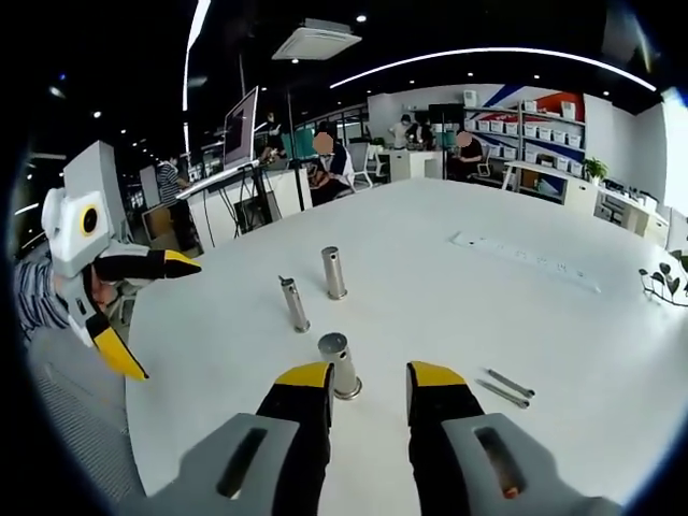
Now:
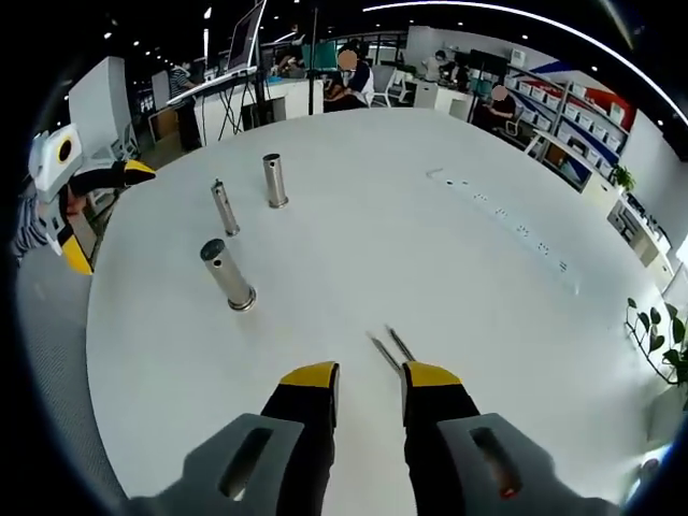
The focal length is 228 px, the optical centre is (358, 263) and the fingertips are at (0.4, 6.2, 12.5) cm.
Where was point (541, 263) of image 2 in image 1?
[564, 282]
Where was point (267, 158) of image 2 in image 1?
[326, 251]
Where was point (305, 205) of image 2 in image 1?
[365, 292]
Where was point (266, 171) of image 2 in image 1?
[325, 264]
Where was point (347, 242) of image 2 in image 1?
[418, 316]
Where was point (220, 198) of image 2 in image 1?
[293, 295]
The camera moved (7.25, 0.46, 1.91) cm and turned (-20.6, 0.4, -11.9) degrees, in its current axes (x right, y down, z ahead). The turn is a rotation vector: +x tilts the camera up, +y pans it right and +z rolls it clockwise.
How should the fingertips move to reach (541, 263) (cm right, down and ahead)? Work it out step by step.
Match in image 1: (564, 282)
Lens distortion: too large to triangulate
Estimated depth ≈ 23.1 cm
Right of the camera ≈ 24.3 cm
Down from the camera ≈ 0.1 cm
From the fingertips = (right, down, depth) − fingertips = (24.3, 0.1, 23.1) − (0.4, 6.2, 12.5) = (23.9, -6.1, 10.6) cm
Between the fingers? no
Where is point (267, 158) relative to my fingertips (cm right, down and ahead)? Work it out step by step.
Match in image 1: (326, 251)
Lens distortion: too large to triangulate
Estimated depth ≈ 21.3 cm
Right of the camera ≈ -9.8 cm
Down from the camera ≈ -11.3 cm
From the fingertips = (right, down, depth) − fingertips = (-9.8, -11.3, 21.3) − (0.4, 6.2, 12.5) = (-10.2, -17.5, 8.8) cm
Between the fingers? no
